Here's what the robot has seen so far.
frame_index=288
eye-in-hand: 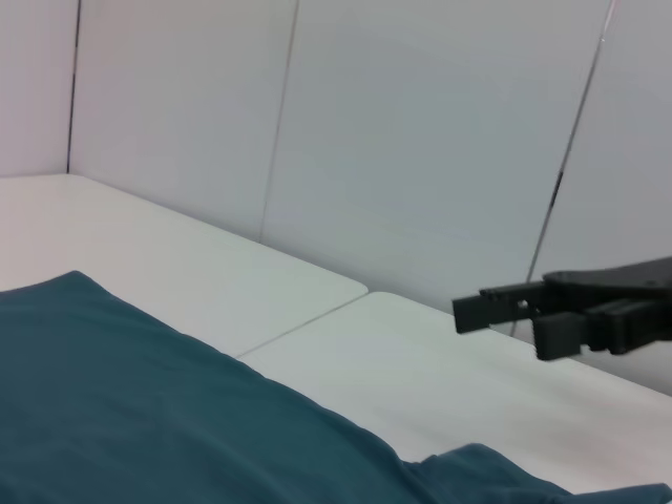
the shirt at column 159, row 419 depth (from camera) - 47 centimetres
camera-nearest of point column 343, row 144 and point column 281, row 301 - point column 281, row 301
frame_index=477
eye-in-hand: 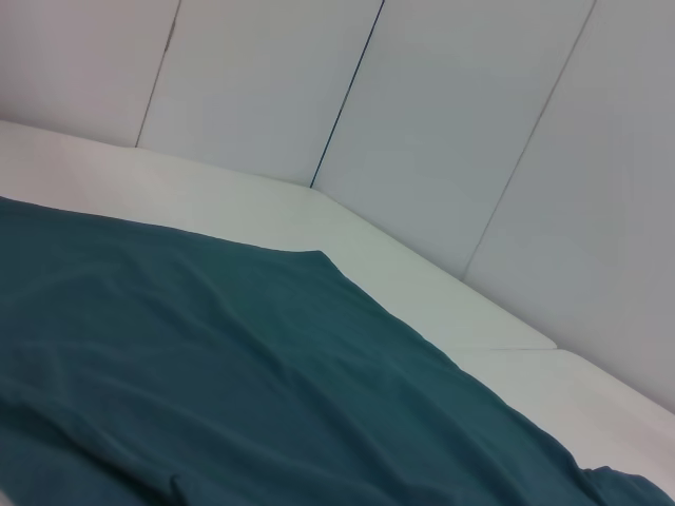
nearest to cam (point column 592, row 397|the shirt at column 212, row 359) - the shirt at column 212, row 359
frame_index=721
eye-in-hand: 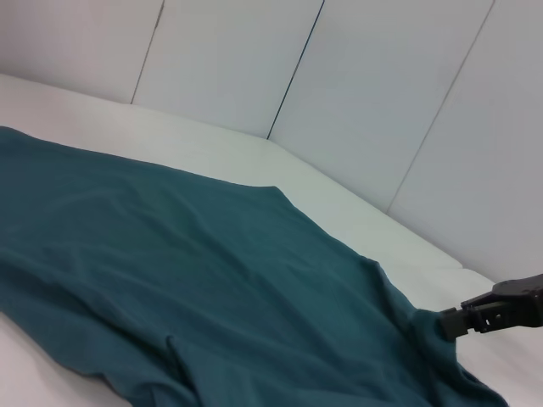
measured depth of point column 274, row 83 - 124 centimetres
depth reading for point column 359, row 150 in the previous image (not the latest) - 122 centimetres
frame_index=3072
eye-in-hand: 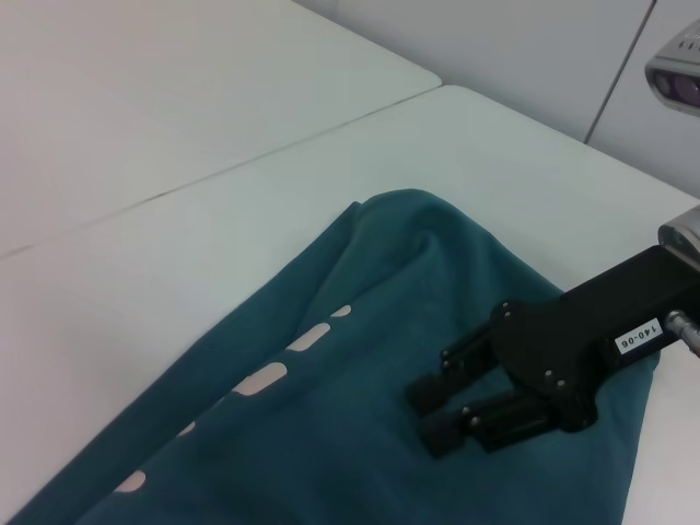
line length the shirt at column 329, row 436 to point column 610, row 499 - 16 centimetres
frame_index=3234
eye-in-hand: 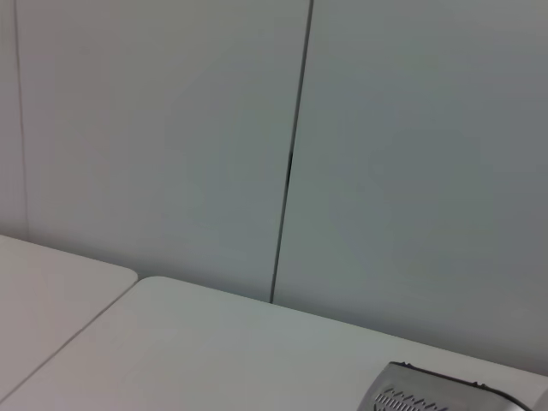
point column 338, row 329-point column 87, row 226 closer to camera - point column 338, row 329
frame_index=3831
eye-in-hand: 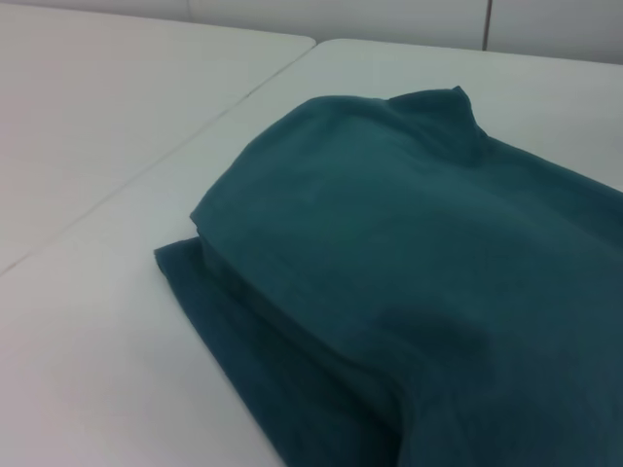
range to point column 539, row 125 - 49 centimetres
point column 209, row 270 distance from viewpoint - 33 centimetres
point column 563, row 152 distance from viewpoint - 45 centimetres
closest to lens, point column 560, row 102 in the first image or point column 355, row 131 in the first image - point column 560, row 102 in the first image
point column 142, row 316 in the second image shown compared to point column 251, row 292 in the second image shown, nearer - point column 142, row 316 in the second image shown
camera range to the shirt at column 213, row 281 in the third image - 47 centimetres
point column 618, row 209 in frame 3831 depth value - 36 centimetres
